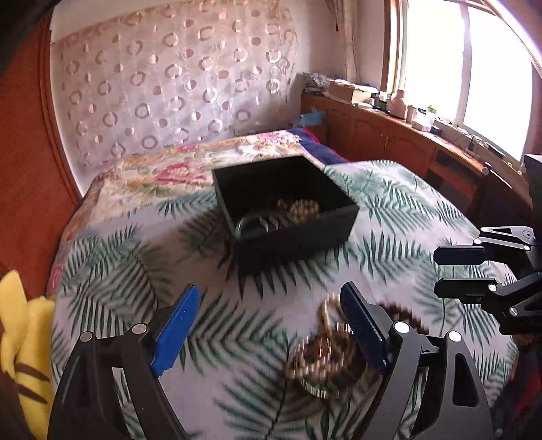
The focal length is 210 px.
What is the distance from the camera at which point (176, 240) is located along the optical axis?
9.26 inches

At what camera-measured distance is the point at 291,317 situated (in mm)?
170

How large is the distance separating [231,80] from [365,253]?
197.3 cm

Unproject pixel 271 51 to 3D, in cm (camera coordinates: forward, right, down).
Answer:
(142.7, 1.2, -168.3)

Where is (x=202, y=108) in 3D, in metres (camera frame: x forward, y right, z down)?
(1.608, -0.627, -1.127)

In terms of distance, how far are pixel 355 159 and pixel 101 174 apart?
6.080 feet

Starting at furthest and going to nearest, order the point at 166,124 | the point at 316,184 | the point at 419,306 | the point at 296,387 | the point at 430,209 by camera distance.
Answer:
the point at 166,124 > the point at 430,209 > the point at 316,184 > the point at 419,306 > the point at 296,387

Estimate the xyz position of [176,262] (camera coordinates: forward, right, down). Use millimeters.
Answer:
(211, -103, 36)

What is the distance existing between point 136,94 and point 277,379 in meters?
2.05

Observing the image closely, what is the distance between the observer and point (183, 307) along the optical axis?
9.0 cm

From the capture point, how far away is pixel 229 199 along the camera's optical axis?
0.874ft

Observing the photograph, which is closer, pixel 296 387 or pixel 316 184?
pixel 296 387

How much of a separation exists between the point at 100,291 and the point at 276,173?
0.27 metres

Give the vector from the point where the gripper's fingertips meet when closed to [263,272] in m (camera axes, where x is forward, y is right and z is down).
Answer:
(0.075, -0.007, 0.007)

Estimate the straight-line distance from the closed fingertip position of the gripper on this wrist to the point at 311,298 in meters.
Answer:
0.07

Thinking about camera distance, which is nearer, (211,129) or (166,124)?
(166,124)

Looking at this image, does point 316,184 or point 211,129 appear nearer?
point 316,184

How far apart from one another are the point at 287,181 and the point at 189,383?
26.2cm

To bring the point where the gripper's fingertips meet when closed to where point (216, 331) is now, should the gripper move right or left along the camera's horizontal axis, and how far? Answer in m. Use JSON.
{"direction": "left", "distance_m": 0.046}

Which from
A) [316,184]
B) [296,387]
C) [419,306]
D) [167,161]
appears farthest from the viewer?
[167,161]

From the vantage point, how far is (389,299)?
17.8cm

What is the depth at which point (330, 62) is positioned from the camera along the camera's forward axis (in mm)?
1638

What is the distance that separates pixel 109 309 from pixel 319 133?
6.344ft

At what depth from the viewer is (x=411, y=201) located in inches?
11.90

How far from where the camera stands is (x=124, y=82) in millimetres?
1093

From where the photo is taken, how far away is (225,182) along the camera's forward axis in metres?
0.25

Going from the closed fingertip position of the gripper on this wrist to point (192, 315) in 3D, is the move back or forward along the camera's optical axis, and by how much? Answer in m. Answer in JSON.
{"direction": "back", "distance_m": 0.032}
